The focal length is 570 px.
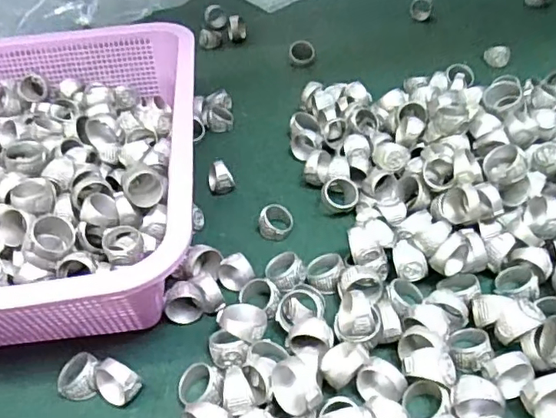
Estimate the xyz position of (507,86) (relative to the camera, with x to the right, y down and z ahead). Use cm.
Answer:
(17.2, -9.2, 42.6)

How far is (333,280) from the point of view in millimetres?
357

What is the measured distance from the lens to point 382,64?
0.58m

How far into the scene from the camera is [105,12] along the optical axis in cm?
61.1

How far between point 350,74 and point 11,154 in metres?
0.32

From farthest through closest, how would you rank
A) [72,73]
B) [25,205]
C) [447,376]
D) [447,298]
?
[72,73]
[25,205]
[447,298]
[447,376]

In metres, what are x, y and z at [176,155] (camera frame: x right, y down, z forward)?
(-0.063, -0.033, 0.351)

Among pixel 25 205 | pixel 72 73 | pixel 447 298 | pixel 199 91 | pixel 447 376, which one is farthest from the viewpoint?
pixel 199 91

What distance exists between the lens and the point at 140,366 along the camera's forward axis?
334mm

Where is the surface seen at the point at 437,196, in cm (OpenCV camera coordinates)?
(10.7, -0.8, 38.1)

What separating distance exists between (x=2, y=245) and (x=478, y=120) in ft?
1.11

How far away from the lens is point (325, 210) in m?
0.42

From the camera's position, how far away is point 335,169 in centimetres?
42.6

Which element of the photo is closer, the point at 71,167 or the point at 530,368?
the point at 530,368

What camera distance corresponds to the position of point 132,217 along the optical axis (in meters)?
0.38

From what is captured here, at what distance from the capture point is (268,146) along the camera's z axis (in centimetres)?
48.4

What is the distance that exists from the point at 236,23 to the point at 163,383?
421 millimetres

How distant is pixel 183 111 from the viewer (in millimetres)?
389

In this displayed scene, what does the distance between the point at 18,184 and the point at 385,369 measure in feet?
0.86

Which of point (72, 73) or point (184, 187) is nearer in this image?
point (184, 187)

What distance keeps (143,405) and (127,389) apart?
0.056 ft

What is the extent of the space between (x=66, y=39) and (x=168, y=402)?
0.33m

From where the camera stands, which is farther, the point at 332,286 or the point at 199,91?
the point at 199,91
